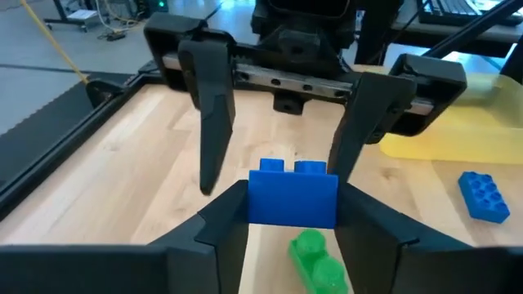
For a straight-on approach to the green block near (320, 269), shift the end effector 4 cm right and 12 cm down.
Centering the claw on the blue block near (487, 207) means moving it 25 cm right and 11 cm down.
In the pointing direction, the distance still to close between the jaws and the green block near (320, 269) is 8 cm.
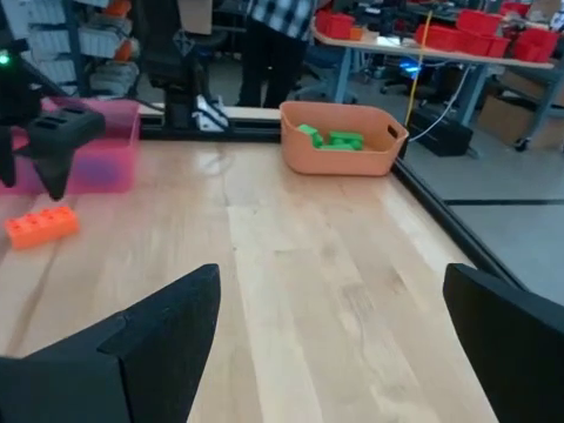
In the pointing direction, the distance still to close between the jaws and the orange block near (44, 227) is 27 cm.
